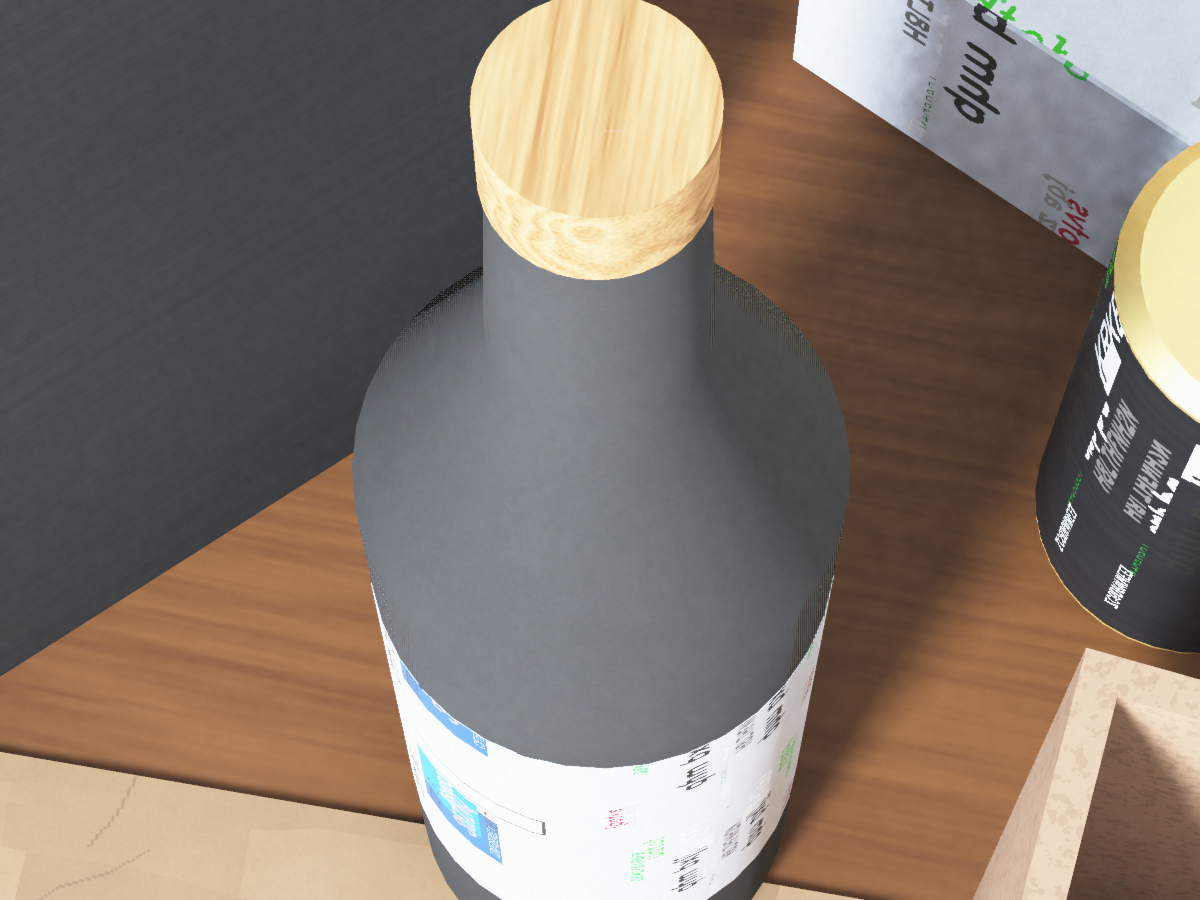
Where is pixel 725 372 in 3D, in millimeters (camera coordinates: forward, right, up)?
(428, 17, 11)

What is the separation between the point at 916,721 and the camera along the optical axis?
653 millimetres

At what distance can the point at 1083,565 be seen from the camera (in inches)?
25.24

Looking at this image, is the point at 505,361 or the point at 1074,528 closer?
the point at 505,361

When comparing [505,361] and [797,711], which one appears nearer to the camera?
[505,361]

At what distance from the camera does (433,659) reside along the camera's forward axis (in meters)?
0.473

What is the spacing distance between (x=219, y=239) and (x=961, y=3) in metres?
0.176

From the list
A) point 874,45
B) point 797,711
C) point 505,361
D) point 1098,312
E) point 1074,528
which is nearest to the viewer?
point 505,361

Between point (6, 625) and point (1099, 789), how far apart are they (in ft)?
0.777

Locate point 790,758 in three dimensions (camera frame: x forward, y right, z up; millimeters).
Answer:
(561, 34, -56)

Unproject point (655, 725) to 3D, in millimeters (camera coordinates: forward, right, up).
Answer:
(473, 8, -42)

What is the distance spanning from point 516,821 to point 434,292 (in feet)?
0.451

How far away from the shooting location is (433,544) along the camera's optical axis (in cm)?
45.1

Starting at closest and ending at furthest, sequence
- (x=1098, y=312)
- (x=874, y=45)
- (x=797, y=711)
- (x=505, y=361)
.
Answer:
(x=505, y=361) → (x=797, y=711) → (x=1098, y=312) → (x=874, y=45)

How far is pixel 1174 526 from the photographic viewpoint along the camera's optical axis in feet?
1.948

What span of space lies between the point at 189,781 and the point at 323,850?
0.033 metres

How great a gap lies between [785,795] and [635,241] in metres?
0.242

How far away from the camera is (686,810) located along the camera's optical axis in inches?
20.69

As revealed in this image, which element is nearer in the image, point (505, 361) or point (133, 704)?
point (505, 361)

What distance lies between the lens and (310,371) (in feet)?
2.049

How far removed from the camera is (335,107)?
53.9cm

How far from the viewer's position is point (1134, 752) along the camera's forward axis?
49.7 cm

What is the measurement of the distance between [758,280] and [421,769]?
17.5cm
